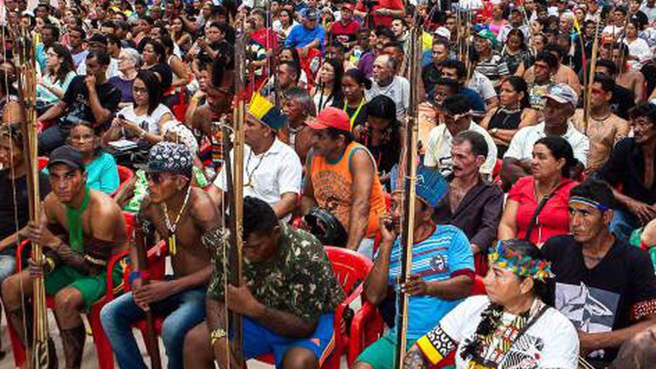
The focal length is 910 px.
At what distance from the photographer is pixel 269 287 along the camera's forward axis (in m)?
3.26

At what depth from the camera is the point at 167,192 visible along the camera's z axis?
11.9ft

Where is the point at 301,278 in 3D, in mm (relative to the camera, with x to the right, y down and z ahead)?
(-92, 333, 3257)

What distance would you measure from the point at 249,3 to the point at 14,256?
8.05 meters

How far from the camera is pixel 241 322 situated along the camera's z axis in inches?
124

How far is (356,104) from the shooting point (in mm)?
6028

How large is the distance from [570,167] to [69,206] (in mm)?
2387

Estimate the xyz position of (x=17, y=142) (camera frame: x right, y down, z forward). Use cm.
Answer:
(-149, -20, 452)

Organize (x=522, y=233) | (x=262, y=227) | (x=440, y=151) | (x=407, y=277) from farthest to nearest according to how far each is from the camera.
(x=440, y=151) > (x=522, y=233) > (x=262, y=227) > (x=407, y=277)

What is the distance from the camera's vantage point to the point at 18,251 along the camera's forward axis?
426cm

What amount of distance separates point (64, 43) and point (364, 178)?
577cm

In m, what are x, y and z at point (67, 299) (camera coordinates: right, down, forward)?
(-1.09, 0.48, 3.95)

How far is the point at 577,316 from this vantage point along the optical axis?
311 cm

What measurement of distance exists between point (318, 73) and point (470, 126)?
2.03 m

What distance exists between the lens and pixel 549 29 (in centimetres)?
990

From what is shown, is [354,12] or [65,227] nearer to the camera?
[65,227]

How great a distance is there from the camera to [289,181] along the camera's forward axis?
14.5 feet

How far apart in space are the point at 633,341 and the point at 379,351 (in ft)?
3.33

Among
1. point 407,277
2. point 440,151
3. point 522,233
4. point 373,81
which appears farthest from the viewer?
point 373,81

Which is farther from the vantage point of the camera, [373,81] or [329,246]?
[373,81]

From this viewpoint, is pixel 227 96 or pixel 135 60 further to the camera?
pixel 135 60

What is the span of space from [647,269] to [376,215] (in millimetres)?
1547

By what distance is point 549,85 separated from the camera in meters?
5.52
